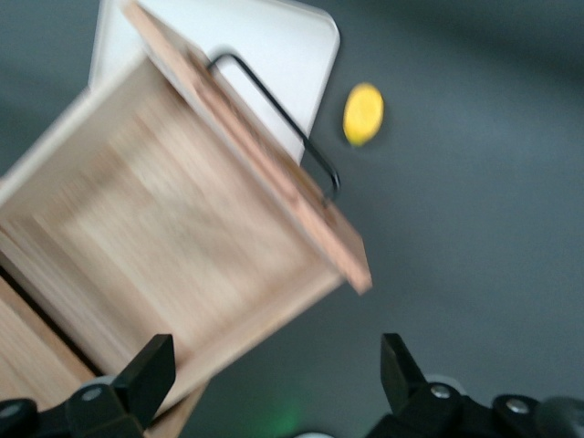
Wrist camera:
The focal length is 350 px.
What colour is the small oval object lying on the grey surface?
The small oval object is yellow.
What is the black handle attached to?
The front of the wooden drawer
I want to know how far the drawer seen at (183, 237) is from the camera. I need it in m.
0.381 m
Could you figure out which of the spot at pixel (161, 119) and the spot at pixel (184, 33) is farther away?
the spot at pixel (184, 33)
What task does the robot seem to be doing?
The robot seems to be working with an open wooden drawer, perhaps to put something in it or close it.
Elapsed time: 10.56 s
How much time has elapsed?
The elapsed time is 10.56 s.
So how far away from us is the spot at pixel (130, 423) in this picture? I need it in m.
0.078 m
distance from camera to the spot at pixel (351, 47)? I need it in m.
0.536 m
